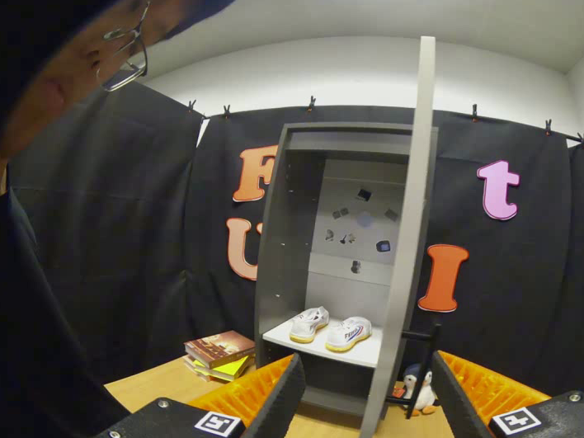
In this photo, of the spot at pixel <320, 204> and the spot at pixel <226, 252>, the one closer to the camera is the spot at pixel <320, 204>.
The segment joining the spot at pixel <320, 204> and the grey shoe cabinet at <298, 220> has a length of 142 mm.
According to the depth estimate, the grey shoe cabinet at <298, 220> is 810 mm from the camera.
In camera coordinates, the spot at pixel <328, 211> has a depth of 896 mm.
